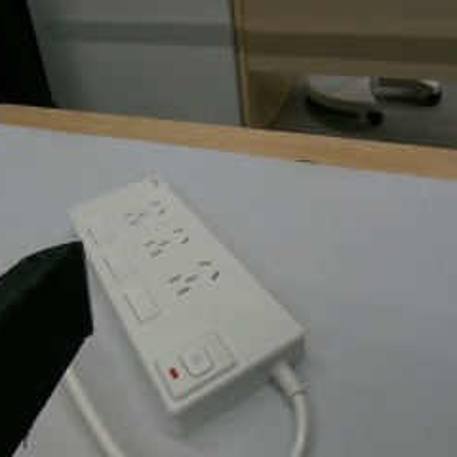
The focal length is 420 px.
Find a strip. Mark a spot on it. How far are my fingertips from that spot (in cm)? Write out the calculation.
Where the fingertips would meet: pixel (273, 252), depth ≈ 11.2 cm
Strip: pixel (185, 286), depth ≈ 26.8 cm
Forward = object depth - fingertip depth = 26.8 - 11.2 = 15.6 cm
Right of the fingertips ≈ -4.5 cm
Down from the fingertips ≈ 3.1 cm
Distance = √(forward² + right² + down²) = √(15.6² + (-4.5)² + 3.1²) = 16.5 cm
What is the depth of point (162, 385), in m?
0.215
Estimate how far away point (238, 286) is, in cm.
26.4
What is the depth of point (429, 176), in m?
0.417
